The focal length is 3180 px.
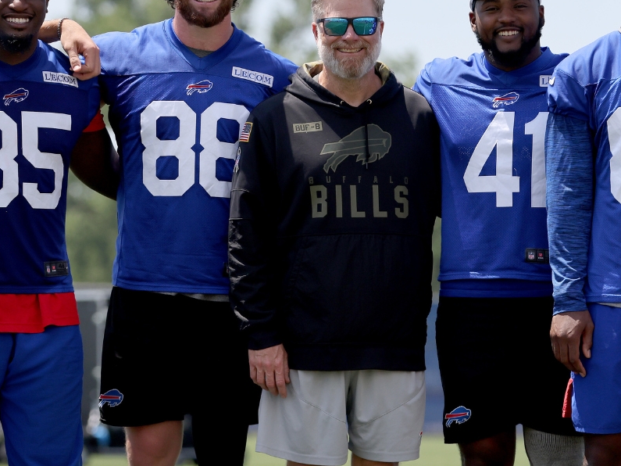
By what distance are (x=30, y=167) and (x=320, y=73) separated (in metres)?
1.16

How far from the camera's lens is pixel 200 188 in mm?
12210

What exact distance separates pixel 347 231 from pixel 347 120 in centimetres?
45

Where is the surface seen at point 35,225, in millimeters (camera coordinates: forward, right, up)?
(12083, -1041, 28)

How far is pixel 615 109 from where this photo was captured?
37.9 feet

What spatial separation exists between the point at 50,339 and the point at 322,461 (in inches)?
48.4

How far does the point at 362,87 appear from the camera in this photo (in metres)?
12.0

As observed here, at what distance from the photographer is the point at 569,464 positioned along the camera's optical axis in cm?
1228

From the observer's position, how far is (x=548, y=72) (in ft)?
40.7

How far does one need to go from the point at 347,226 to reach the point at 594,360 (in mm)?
1036

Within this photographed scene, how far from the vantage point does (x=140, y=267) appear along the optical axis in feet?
39.9

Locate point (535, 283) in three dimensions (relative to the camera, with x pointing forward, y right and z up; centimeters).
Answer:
(1206, 85, -19)

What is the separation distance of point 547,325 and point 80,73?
203cm

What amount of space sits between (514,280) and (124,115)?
5.49 ft

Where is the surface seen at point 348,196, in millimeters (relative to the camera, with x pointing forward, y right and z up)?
(11704, 141, 134)

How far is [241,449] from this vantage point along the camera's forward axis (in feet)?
39.8

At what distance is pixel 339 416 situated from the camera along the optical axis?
11.7 m

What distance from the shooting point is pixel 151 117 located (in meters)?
12.3
